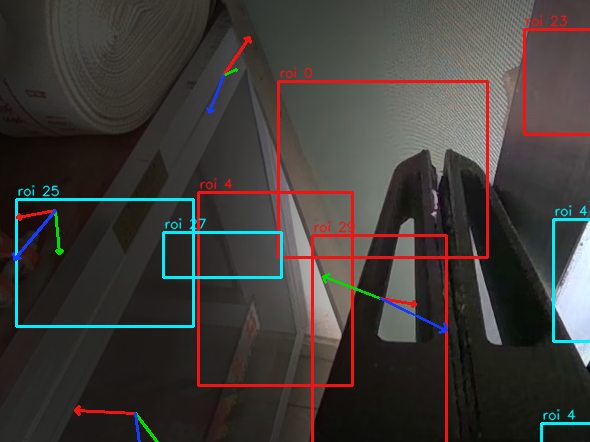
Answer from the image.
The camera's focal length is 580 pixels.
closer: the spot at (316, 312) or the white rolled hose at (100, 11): The white rolled hose at (100, 11)
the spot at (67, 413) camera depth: 45.9cm
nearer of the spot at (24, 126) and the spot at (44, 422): The spot at (44, 422)
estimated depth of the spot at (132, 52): 54.0cm
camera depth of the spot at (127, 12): 52.9cm
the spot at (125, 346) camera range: 53.1cm
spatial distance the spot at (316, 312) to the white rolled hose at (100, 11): 83.2cm
